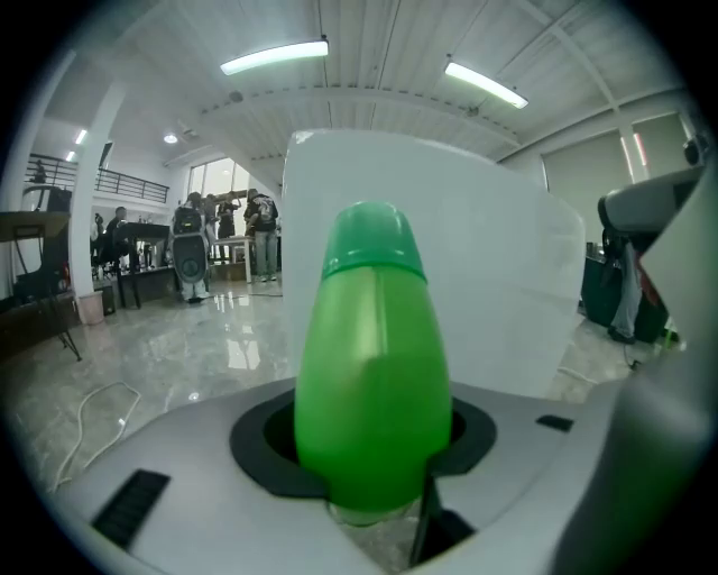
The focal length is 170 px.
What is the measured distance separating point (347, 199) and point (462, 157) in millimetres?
179

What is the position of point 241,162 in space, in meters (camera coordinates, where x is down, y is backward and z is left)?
(-3.034, -3.004, 2.856)

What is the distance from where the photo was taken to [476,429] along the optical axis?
118 millimetres

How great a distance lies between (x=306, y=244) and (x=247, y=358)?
2.694ft

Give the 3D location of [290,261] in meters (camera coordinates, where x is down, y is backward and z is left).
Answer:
(-0.033, -0.194, 0.085)

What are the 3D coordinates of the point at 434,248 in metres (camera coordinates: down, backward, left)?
(-0.050, -0.203, -0.094)

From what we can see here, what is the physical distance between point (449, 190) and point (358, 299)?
19.1cm

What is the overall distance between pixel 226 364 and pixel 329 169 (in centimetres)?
90.7

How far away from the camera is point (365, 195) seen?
0.185 metres

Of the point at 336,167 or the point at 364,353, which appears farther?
the point at 336,167

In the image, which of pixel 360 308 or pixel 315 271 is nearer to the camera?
pixel 360 308

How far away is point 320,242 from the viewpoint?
7.55 inches

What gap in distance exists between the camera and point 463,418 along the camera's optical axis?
12.2cm

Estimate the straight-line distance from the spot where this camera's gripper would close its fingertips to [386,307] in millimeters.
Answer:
45

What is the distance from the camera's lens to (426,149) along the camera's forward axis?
0.582 ft

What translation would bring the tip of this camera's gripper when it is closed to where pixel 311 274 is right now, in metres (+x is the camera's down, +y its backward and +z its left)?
(-0.070, -0.089, 0.067)

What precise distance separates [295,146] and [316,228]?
0.370 ft

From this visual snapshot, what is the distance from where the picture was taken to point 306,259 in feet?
0.640

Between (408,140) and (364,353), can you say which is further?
(408,140)

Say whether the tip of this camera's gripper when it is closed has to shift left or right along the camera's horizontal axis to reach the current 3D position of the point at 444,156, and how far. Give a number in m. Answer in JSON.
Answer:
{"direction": "right", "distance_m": 0.106}

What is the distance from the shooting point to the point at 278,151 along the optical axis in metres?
3.094

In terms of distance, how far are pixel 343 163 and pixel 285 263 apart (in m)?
0.140

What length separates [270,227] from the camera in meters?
2.650

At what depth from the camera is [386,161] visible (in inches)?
7.00
